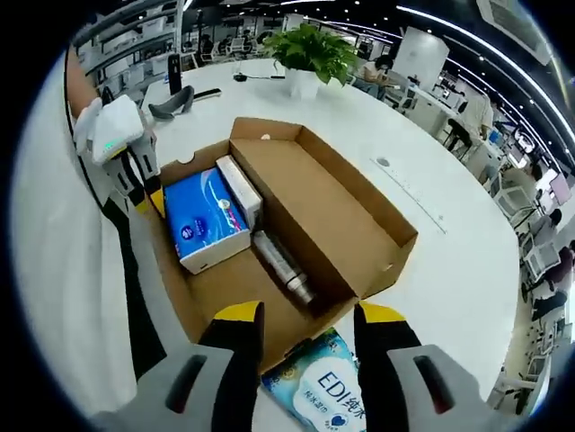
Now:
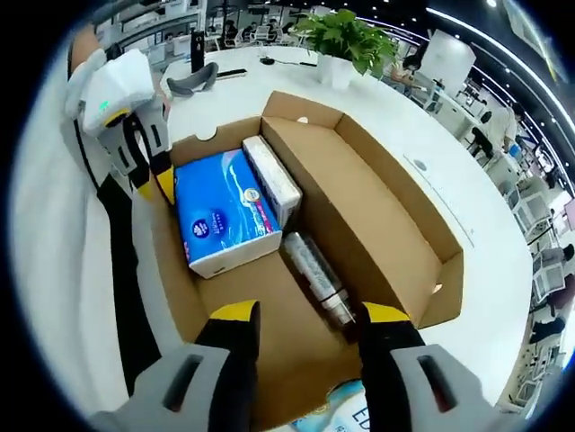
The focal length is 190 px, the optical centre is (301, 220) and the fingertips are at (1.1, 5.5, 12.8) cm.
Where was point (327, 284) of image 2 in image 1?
[288, 270]
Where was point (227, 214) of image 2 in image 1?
[207, 220]
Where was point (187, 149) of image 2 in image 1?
[172, 172]
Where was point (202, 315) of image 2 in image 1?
[192, 302]
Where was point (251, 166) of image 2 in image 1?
[223, 181]
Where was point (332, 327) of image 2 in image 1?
[298, 305]
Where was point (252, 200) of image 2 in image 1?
[224, 207]
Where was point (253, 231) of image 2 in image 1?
[226, 231]
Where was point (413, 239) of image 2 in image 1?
[368, 228]
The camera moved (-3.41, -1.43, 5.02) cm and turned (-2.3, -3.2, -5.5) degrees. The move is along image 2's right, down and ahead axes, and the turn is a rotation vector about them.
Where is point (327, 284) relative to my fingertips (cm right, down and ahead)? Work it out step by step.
In image 1: (288, 270)
Lens distortion: small
Corrected for the turn = (288, 270) rotated by (2.3, 3.2, 5.5) degrees = (294, 261)
Shift in x = 294 − 327 = -33 px
Pixels from centre = 294 − 301 = -7 px
Depth = (focal length × move right − pixels from centre × move ahead) / shift = (190 × (-3.41) − (-7) × 5.02) / (-33) = (-647.9 − (-35.14)) / (-33) = -612.76 / (-33) = 18.6 cm
Right of the camera ≈ 2.7 cm
Down from the camera ≈ 6.6 cm
From the fingertips = (right, down, depth) − fingertips = (2.7, 6.6, 18.6) − (1.1, 5.5, 12.8) = (1.6, 1.1, 5.8) cm
Would closing now pinch that exact spot? no
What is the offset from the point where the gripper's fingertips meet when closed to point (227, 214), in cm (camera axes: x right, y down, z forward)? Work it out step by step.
In image 1: (207, 220)
Lens distortion: too large to triangulate
Depth ≈ 17.3 cm
Right of the camera ≈ -7.0 cm
Down from the camera ≈ -0.5 cm
From the fingertips = (right, down, depth) − fingertips = (-7.0, -0.5, 17.3) − (1.1, 5.5, 12.8) = (-8.1, -6.0, 4.5) cm
Would closing now pinch that exact spot? no
